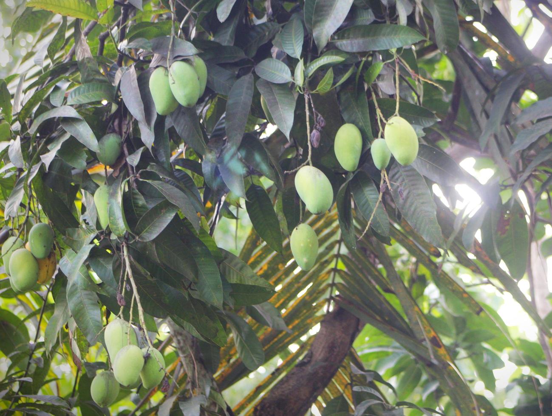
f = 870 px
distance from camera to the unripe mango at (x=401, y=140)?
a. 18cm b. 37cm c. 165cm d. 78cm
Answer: c
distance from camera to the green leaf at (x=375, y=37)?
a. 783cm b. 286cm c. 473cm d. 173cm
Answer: d
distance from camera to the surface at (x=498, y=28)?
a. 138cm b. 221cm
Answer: b
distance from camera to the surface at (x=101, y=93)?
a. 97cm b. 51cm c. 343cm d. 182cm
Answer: d
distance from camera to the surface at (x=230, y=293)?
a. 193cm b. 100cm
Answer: a
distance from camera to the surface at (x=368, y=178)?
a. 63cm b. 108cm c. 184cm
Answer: c
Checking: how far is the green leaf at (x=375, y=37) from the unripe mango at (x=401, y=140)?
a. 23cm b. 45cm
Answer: a
